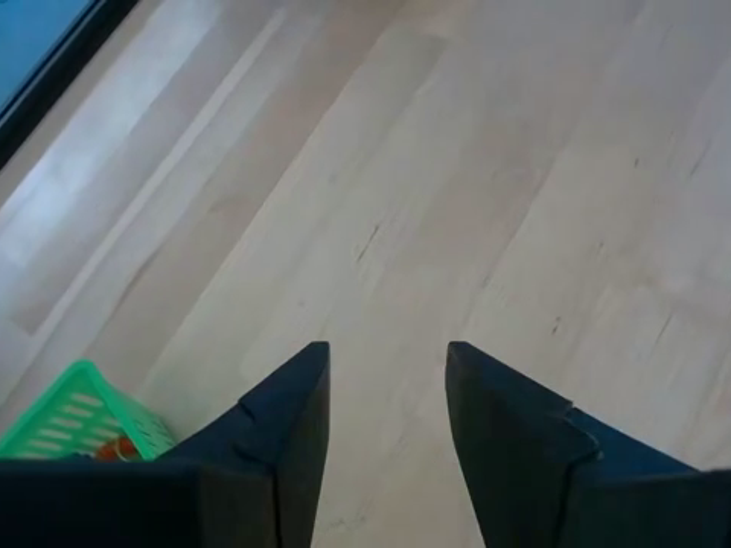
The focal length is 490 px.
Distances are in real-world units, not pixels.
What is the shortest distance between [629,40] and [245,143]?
9.09 inches

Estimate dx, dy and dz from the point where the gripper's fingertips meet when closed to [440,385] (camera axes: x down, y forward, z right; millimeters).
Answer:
(31, 119, 30)

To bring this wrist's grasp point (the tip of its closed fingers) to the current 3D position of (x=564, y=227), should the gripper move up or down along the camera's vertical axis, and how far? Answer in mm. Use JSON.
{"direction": "up", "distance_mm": 43}

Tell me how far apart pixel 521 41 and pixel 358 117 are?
0.344ft

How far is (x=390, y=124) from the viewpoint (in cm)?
29.6

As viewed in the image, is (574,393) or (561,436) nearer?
(561,436)

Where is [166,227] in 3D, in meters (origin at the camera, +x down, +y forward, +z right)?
(-0.030, 0.310, -0.128)

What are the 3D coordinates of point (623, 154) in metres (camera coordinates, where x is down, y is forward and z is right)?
(-0.059, 0.250, 0.128)

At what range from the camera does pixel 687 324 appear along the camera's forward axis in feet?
0.698

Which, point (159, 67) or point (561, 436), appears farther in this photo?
point (159, 67)

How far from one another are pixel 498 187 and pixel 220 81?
0.218 meters

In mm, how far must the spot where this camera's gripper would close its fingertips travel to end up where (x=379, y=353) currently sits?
133

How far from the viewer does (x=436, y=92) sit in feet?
0.971

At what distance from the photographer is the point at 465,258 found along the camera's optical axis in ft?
0.820

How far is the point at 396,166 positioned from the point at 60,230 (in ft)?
0.787

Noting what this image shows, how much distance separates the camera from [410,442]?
0.222m

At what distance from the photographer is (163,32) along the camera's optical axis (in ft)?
1.289

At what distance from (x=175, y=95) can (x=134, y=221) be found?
0.106 meters

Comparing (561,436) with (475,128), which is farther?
(475,128)

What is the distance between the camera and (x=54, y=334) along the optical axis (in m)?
0.300

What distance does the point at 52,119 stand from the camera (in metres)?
0.387

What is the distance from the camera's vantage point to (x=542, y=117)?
0.887 ft

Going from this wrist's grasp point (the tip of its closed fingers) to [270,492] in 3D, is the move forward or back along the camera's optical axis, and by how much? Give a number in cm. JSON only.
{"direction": "back", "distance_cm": 5.6}

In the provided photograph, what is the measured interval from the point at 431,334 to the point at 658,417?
9.8 centimetres

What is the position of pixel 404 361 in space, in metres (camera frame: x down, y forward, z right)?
(0.042, 0.237, 0.018)

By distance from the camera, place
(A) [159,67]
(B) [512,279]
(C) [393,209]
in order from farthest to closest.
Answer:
1. (A) [159,67]
2. (C) [393,209]
3. (B) [512,279]

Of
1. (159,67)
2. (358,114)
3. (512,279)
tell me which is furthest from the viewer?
(159,67)
